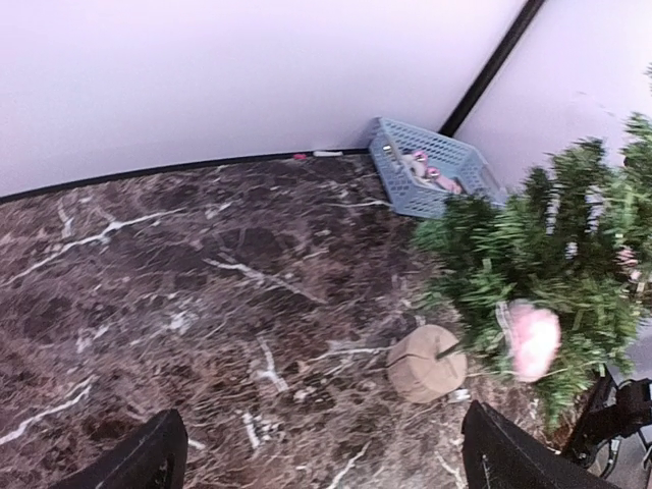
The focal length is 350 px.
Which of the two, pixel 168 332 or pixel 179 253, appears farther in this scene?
pixel 179 253

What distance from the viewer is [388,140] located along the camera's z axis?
0.636 meters

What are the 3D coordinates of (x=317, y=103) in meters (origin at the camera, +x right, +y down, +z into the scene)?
(0.000, -0.253, 0.588)

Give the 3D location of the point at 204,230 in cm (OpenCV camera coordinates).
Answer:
(-15.3, -2.1, 45.6)

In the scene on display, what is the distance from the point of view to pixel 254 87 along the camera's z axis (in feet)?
1.623

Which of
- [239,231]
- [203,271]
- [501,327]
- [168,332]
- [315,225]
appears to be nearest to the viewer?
[501,327]

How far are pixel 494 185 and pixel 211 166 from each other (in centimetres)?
60.7

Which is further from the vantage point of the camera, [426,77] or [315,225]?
[426,77]

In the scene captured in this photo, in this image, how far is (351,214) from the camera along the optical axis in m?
0.587

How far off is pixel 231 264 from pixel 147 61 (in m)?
0.290

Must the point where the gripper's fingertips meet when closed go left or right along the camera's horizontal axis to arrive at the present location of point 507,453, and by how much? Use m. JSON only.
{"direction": "right", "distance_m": 0.043}

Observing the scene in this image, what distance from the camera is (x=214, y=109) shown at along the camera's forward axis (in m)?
0.490

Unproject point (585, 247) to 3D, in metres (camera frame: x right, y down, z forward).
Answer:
(0.187, 0.001, 0.195)

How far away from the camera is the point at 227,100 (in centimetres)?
48.9

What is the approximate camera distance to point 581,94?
1.841 ft

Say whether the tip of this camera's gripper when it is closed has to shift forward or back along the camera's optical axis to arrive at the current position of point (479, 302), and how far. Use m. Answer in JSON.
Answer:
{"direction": "forward", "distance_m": 0.134}

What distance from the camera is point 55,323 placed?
0.995ft

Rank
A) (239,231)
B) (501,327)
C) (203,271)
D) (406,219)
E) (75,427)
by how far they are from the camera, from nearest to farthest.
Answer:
1. (501,327)
2. (75,427)
3. (203,271)
4. (239,231)
5. (406,219)

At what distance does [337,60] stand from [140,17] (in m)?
0.326

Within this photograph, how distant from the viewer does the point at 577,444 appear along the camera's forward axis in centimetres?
43.5

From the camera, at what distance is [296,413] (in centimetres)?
35.3

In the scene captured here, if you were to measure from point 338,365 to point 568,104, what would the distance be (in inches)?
28.65

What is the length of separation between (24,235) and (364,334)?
0.470 metres

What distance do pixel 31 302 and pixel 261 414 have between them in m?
0.293

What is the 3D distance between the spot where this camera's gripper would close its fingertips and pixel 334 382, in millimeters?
319

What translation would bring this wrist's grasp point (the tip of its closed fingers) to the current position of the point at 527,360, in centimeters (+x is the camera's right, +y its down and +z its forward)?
(14.6, 2.7, 11.5)

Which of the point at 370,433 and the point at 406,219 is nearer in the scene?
the point at 370,433
